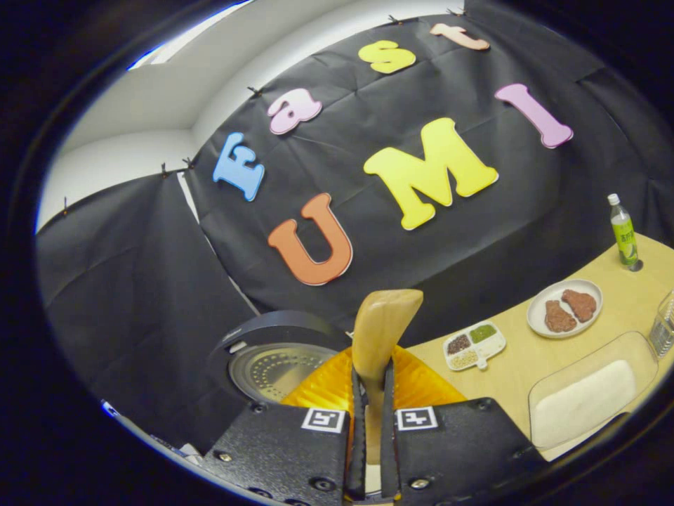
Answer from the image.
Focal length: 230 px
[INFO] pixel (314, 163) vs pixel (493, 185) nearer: Pixel (493, 185)
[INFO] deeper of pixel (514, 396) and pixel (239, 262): Pixel (239, 262)
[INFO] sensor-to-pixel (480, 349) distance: 430 millimeters
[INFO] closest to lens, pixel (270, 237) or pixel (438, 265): Pixel (438, 265)
